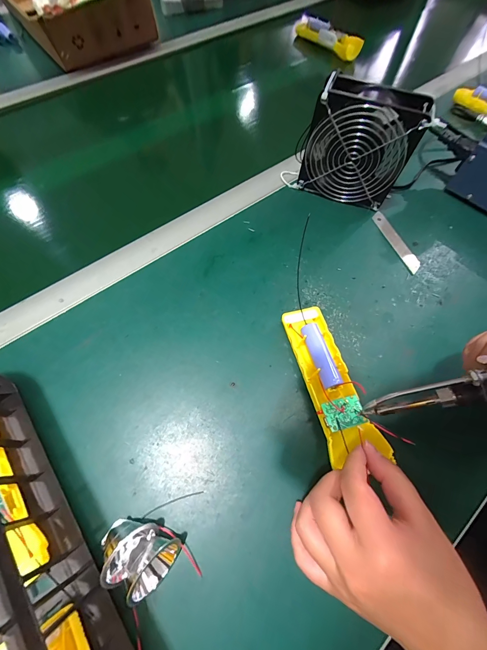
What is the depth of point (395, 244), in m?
0.370
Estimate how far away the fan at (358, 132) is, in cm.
35.1
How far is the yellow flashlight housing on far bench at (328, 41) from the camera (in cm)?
62.0
